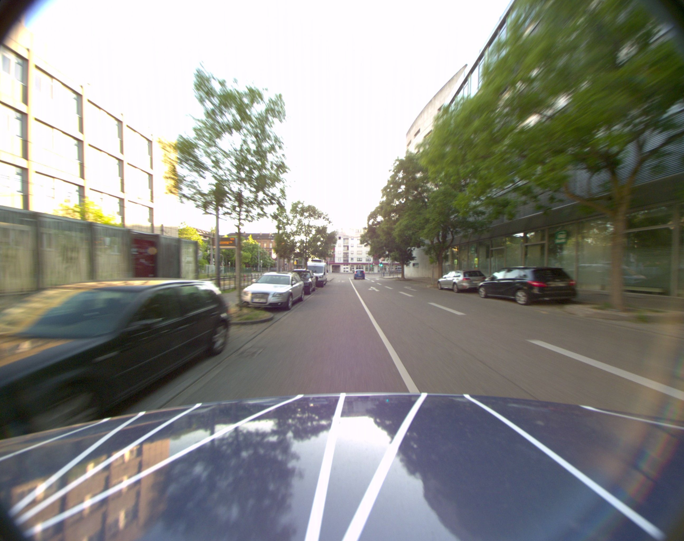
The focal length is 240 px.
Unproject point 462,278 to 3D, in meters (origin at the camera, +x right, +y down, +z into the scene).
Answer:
(7.27, 0.34, 14.61)

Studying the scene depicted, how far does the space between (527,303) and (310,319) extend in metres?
8.31

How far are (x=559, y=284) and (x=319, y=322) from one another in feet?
29.1

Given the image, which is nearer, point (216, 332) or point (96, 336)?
point (96, 336)

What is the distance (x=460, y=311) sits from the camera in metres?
9.31

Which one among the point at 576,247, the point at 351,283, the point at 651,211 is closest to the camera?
the point at 651,211

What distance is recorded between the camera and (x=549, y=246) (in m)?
14.2

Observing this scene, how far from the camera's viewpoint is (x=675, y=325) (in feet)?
19.8

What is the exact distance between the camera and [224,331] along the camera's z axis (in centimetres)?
467

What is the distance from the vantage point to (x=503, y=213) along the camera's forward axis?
13529mm

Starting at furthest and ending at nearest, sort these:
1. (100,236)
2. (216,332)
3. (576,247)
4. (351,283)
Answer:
(351,283) → (576,247) → (100,236) → (216,332)

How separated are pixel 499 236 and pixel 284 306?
57.1 ft

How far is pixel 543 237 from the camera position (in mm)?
15440

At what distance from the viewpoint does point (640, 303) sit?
9.05 metres

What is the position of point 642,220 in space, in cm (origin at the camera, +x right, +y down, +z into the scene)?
(1280, -224, 1027)

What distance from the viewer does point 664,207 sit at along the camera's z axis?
8.95 m

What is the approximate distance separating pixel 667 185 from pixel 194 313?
13.6 meters

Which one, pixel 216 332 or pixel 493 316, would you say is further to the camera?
pixel 493 316

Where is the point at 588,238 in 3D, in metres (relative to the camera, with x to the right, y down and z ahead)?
(12.35, -1.73, 12.11)

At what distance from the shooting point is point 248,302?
852 cm

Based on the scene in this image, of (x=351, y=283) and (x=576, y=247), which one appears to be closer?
(x=576, y=247)

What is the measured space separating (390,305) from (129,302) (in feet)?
31.4

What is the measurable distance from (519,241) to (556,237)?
3306mm
